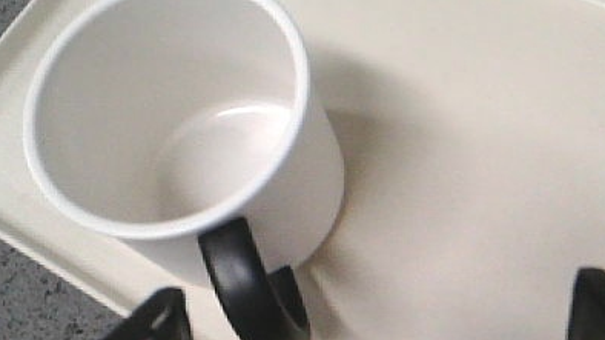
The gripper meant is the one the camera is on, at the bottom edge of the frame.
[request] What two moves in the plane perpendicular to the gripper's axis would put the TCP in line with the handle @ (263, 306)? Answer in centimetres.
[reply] 3.7 centimetres left, 5.9 centimetres down
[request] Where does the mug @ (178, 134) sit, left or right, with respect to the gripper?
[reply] Left
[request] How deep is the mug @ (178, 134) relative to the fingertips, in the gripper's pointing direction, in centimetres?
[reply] Around 20.3 centimetres
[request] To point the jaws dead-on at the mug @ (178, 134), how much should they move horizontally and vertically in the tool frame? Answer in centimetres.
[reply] 8.7 centimetres left, 4.5 centimetres down
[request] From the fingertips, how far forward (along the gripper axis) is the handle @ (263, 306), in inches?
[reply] Around 3.8 inches
